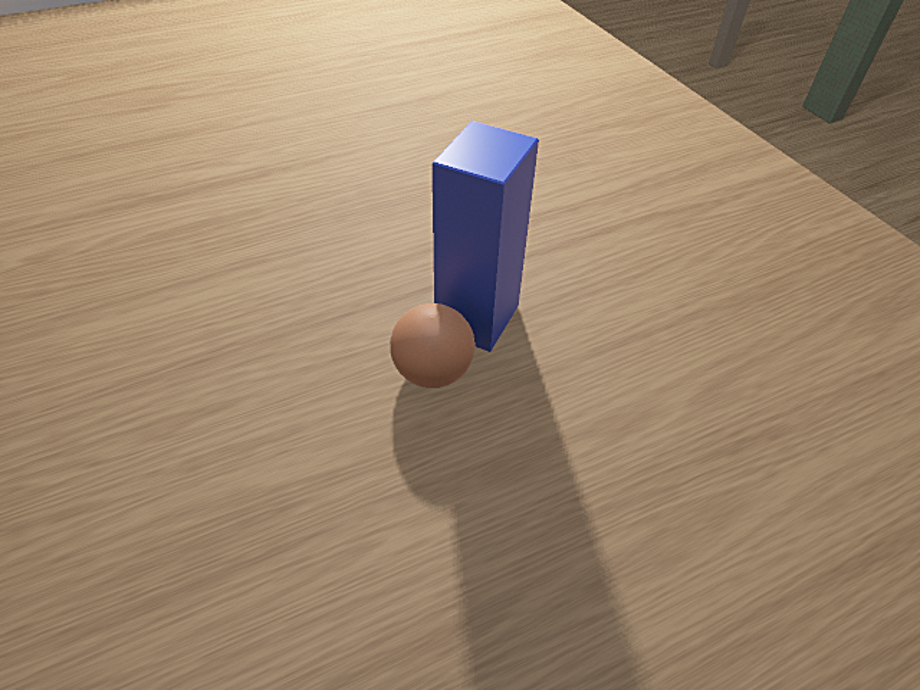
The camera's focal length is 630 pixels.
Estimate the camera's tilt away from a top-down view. 41 deg
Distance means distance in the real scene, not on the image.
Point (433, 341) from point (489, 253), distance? 49 mm
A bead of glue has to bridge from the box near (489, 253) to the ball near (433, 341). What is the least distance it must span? 5 mm
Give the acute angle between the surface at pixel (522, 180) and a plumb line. 0 deg
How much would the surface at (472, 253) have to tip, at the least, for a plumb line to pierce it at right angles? 90 deg
